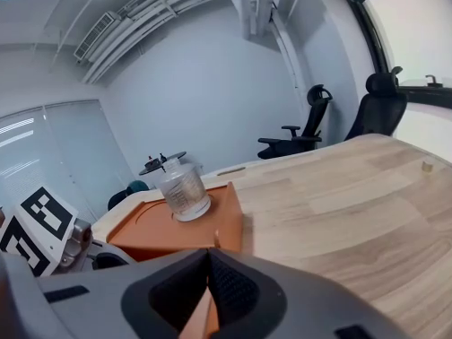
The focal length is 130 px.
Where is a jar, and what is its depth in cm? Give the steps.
Position in the image: (182, 186)
Endpoints: (165, 198), (201, 180)
Size in the image = √((201 − 165)² + (198 − 180)²) = 40 px
Physical size ≈ 6.2 cm
Distance from the camera = focal length × physical size ÷ size in the image = 130 × 6.2 ÷ 40 = 20.1 cm
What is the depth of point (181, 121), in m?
2.02
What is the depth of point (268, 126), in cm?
177.8
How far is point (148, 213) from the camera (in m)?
0.29
